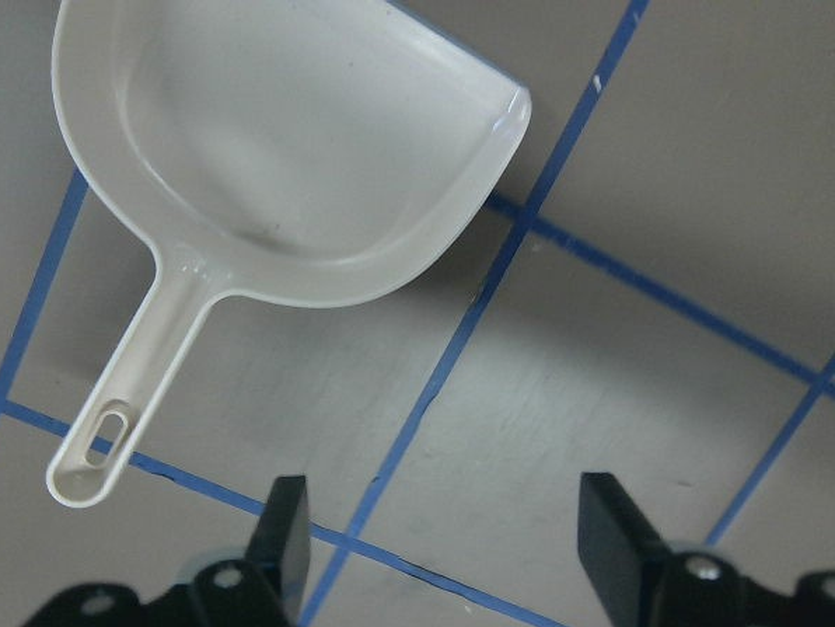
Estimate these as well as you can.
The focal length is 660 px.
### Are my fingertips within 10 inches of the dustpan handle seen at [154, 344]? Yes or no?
Yes

